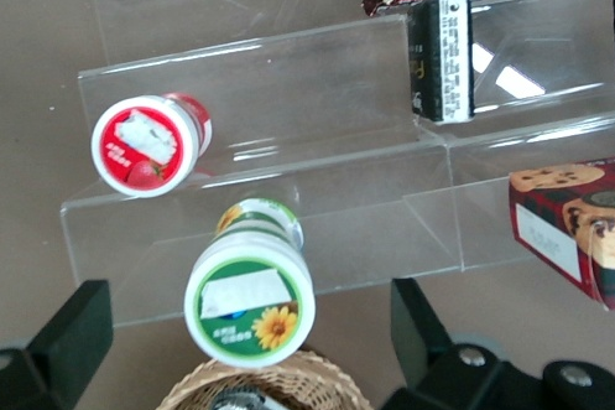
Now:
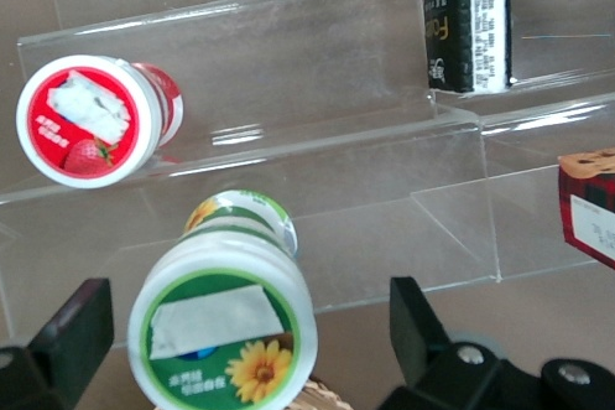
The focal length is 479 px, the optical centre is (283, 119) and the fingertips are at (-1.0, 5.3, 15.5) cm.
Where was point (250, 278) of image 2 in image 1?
[268, 264]
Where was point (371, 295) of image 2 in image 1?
[361, 280]
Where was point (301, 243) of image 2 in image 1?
[306, 239]
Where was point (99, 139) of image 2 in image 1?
[153, 160]
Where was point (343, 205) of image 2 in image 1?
[339, 208]
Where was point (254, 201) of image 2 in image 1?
[270, 207]
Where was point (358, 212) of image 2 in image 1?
[351, 214]
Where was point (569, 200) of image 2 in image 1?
[515, 207]
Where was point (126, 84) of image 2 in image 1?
[174, 120]
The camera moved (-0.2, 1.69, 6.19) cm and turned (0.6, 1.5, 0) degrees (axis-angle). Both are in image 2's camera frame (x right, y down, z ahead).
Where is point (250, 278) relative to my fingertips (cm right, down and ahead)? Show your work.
Same point in image 1: (268, 264)
Lens distortion: small
Corrected for the turn = (268, 264) rotated by (-0.6, -1.5, 0) degrees = (255, 270)
Shift in y = 270 - 278 = -8 px, too small to triangulate
Depth by eye ~ 13.4 cm
Right of the camera = (x - centre x) * depth / focal length = (250 - 283) * 13.4 / 479 = -0.9 cm
Down from the camera = (y - centre y) * depth / focal length = (278 - 119) * 13.4 / 479 = 4.4 cm
From the fingertips = (right, down, depth) - fingertips = (-0.9, 4.4, 13.4) - (-1.0, 5.3, 15.5) = (0.1, -0.9, -2.1) cm
If I closed now, would that point be between the fingertips? maybe
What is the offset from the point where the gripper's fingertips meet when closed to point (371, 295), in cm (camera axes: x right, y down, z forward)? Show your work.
Same point in image 1: (361, 280)
Lens distortion: small
Corrected for the turn = (361, 280) rotated by (-0.6, -1.5, 0) degrees = (348, 285)
Shift in x = 348 - 371 = -23 px
Pixels from centre = 348 - 283 = 65 px
Depth = (focal length * move right - pixels from centre * move ahead) / shift = (479 * (-0.2) - 65 * 6.19) / (-23) = (-95.8 - 402.35) / (-23) = -498.15 / (-23) = 21.7 cm
Right of the camera = (x - centre x) * depth / focal length = (371 - 283) * 21.7 / 479 = 4.0 cm
Down from the camera = (y - centre y) * depth / focal length = (295 - 119) * 21.7 / 479 = 8.0 cm
From the fingertips = (right, down, depth) - fingertips = (4.0, 8.0, 21.7) - (-1.0, 5.3, 15.5) = (5.0, 2.7, 6.2) cm
If I closed now, would that point be between the fingertips? no
